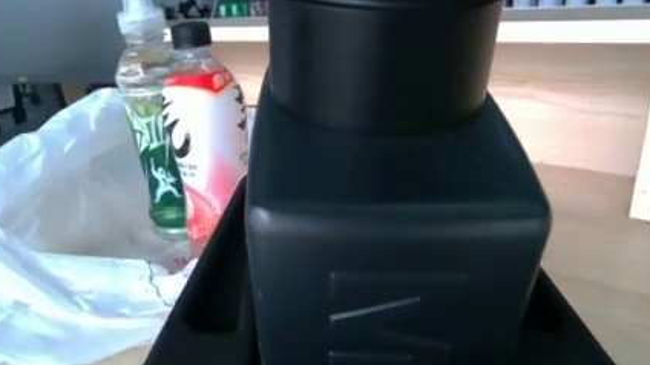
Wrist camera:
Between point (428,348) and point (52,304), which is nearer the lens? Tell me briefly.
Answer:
Should be point (428,348).
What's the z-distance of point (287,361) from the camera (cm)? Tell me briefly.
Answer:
Looks like 6.7 cm.
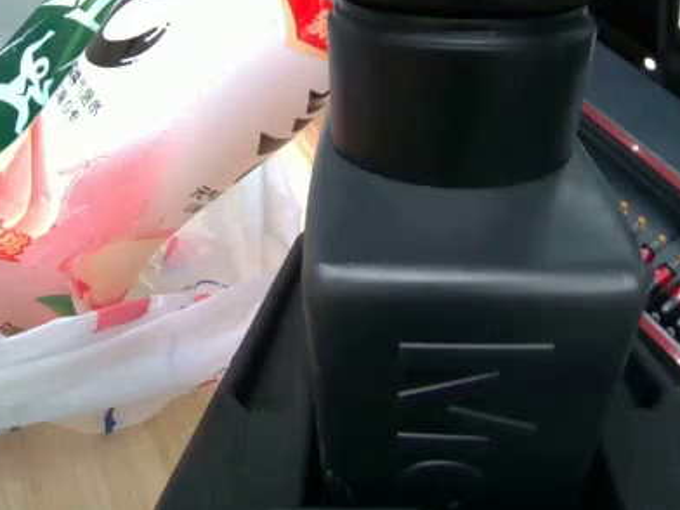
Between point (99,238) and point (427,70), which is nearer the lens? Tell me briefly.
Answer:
Should be point (427,70).
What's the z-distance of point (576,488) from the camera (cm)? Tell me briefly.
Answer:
Looks like 7.2 cm.
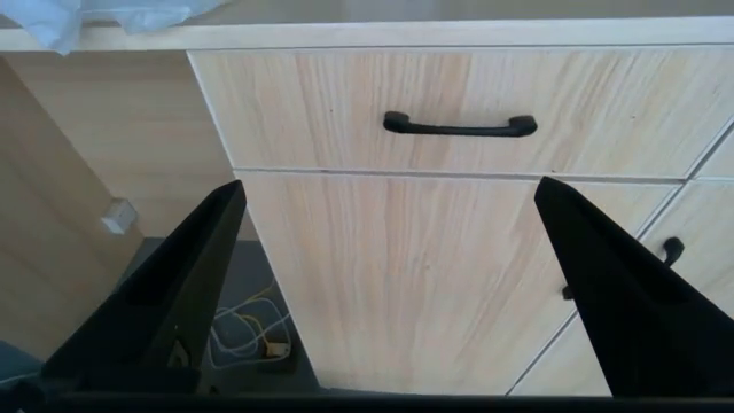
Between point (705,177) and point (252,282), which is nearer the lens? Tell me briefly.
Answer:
Should be point (705,177).
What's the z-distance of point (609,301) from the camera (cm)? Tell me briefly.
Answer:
Looks like 8.7 cm.
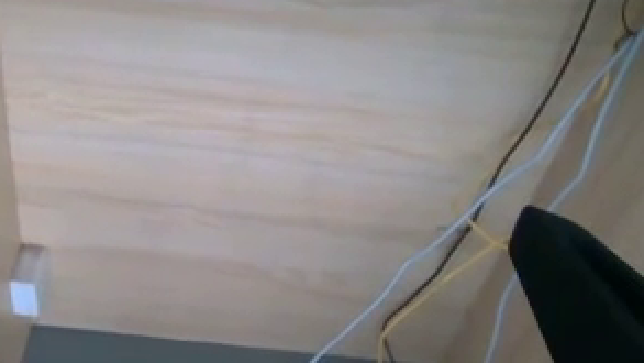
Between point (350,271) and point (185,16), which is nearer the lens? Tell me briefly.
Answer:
Should be point (185,16).
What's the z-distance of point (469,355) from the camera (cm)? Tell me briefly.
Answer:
Looks like 126.5 cm.
